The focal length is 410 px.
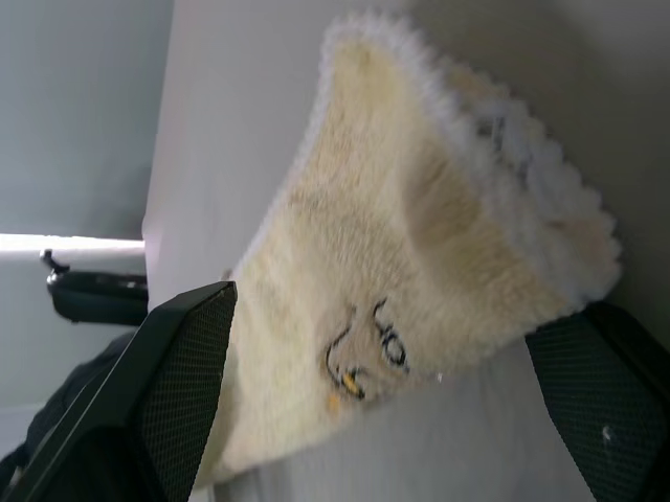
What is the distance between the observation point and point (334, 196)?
0.434 feet

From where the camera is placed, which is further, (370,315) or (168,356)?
(370,315)

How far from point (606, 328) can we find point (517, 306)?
1.4 cm

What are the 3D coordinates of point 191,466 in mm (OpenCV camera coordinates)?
(-25, 38, 73)

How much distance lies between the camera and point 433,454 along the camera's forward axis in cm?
12.4

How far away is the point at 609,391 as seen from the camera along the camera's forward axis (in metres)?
0.067

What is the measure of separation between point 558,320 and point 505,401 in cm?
3.5

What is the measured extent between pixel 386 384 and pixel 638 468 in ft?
0.187

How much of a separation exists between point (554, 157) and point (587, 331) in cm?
3.4

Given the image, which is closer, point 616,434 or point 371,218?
point 616,434

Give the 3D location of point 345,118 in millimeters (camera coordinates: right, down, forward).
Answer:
(5, -39, 123)

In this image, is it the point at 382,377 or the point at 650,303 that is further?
the point at 382,377

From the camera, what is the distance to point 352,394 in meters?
0.123

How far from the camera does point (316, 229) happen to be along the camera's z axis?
0.461ft

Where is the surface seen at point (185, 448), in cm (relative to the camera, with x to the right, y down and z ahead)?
(-2.5, 3.4, 7.0)

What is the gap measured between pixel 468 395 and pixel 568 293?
0.163ft

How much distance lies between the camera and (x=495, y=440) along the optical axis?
105mm

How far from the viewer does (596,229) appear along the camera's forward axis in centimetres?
7.5

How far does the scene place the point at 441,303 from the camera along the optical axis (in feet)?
0.272

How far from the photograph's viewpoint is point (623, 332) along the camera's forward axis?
0.221ft

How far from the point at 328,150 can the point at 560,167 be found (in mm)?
72
